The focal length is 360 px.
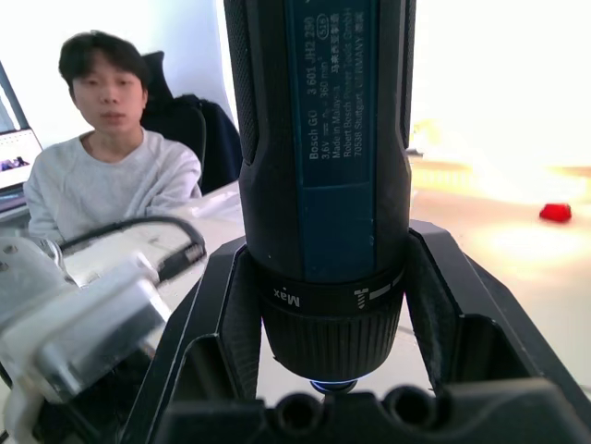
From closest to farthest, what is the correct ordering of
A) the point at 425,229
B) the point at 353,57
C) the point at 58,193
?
the point at 353,57 → the point at 425,229 → the point at 58,193

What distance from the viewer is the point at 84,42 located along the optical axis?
31.11 inches

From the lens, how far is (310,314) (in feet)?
0.263

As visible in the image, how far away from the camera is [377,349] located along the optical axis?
3.54 inches

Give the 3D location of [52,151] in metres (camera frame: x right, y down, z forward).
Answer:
(-0.603, -0.172, 0.869)

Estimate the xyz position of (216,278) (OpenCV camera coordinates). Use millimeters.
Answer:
(-17, 12, 75)

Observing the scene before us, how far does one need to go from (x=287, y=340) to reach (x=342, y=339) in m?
0.014

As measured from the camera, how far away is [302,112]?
2.48 inches

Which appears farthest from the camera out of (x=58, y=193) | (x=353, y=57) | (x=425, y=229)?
(x=58, y=193)

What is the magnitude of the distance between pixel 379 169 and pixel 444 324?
0.101ft

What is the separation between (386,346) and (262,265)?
4.1 cm

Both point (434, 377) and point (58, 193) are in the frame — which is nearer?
point (434, 377)

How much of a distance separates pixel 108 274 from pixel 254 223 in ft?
0.203

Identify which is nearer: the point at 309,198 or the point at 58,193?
the point at 309,198

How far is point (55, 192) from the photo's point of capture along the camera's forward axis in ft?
2.800

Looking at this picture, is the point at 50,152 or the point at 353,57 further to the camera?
the point at 50,152

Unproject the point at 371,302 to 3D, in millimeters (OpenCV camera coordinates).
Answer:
(17, 18, 80)

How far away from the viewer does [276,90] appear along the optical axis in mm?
63

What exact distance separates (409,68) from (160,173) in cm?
92.1

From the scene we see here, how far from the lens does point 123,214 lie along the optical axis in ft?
2.910

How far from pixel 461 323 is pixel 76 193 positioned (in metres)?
0.984

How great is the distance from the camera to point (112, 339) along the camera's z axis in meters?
0.103

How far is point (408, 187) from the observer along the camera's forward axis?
7.6 centimetres
